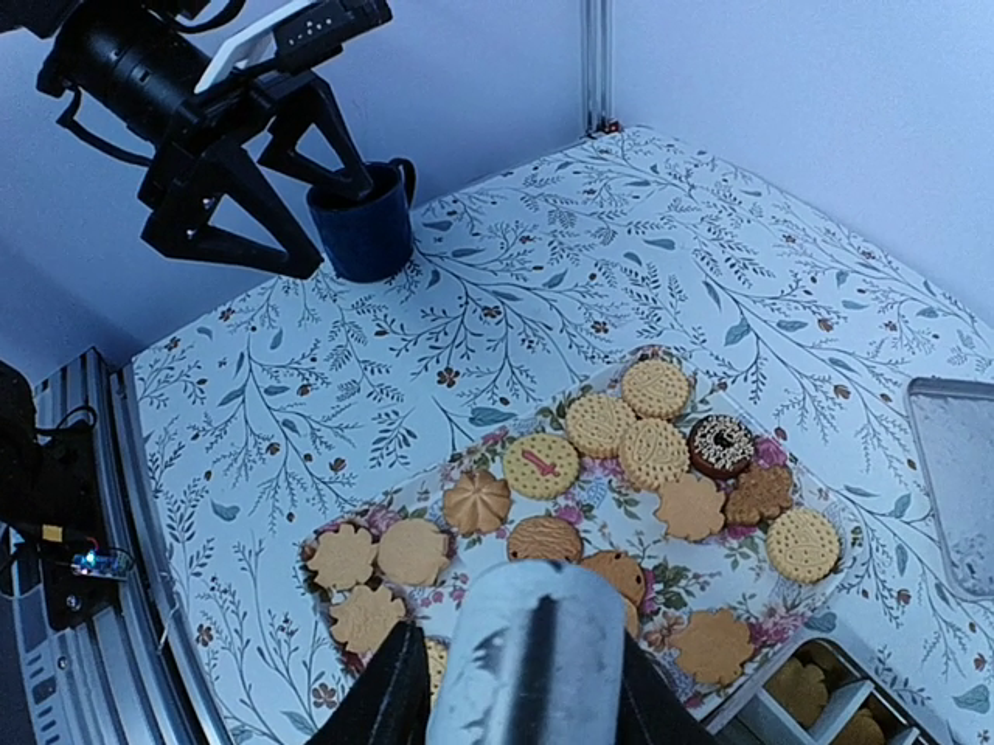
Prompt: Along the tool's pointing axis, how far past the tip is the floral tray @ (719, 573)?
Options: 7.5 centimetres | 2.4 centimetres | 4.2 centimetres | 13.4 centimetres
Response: 13.4 centimetres

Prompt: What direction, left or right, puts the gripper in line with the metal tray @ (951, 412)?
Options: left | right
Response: right

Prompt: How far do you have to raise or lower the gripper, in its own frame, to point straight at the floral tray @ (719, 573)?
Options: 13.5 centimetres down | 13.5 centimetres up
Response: 13.5 centimetres down

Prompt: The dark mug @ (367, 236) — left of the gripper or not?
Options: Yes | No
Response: Yes

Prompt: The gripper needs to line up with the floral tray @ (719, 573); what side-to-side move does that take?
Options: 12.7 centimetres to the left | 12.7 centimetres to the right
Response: 12.7 centimetres to the right

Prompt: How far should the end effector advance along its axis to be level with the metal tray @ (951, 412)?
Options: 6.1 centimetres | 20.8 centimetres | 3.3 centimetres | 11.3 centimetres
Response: 20.8 centimetres

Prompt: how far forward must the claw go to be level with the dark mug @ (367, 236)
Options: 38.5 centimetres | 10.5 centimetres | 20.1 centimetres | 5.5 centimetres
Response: 38.5 centimetres

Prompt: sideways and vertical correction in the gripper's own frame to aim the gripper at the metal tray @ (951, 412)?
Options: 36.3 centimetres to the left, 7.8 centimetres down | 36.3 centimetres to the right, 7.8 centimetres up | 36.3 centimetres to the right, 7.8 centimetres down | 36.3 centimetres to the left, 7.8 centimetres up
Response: 36.3 centimetres to the right, 7.8 centimetres down

